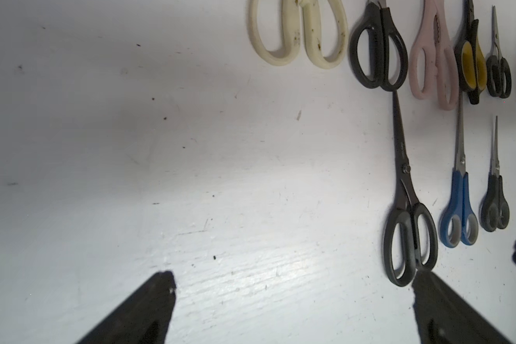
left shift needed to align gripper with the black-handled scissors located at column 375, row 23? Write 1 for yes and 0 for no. 0
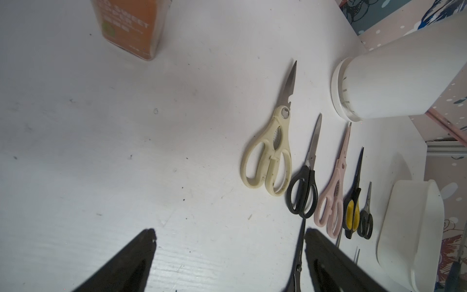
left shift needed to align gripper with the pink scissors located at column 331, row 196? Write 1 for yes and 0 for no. 0
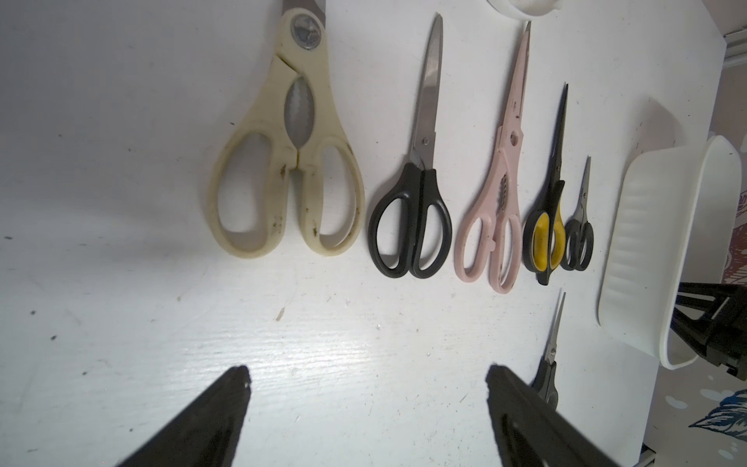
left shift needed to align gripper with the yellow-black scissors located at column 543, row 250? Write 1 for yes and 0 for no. 0
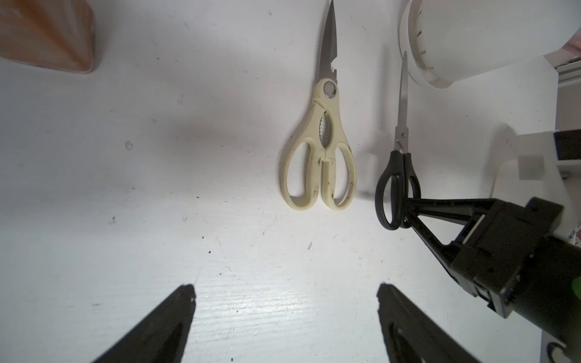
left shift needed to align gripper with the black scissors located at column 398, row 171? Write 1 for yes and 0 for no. 0
